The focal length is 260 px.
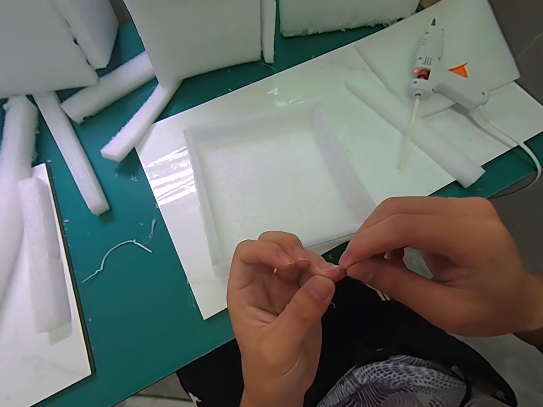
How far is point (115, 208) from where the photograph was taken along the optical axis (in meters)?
0.365

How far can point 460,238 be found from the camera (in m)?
0.126

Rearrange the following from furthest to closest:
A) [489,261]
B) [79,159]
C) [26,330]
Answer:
[79,159] → [26,330] → [489,261]

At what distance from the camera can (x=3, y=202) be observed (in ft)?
1.087

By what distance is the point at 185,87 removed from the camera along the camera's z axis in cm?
45.2

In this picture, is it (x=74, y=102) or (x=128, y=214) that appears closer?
(x=128, y=214)

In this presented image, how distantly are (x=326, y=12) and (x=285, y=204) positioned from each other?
37.7cm

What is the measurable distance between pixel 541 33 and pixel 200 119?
95.7cm

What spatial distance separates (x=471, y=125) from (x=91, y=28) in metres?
0.592

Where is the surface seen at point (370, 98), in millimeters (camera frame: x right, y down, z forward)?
(161, -170, 421)

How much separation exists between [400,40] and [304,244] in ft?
1.275

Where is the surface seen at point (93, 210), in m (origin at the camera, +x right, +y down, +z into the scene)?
(-0.235, 0.009, 0.342)

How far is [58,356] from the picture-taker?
0.291m

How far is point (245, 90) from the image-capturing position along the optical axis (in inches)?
17.13

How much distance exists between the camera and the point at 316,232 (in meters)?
0.321

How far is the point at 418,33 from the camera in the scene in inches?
16.63

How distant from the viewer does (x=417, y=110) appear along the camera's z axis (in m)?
0.394

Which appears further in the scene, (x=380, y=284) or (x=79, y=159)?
(x=79, y=159)

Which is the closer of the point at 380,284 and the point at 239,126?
the point at 380,284

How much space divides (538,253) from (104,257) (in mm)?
1279

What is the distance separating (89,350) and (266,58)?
0.488m

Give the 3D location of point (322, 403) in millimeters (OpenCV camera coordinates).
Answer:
(75, 295, 381)

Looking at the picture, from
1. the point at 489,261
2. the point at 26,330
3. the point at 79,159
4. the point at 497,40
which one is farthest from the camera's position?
the point at 497,40
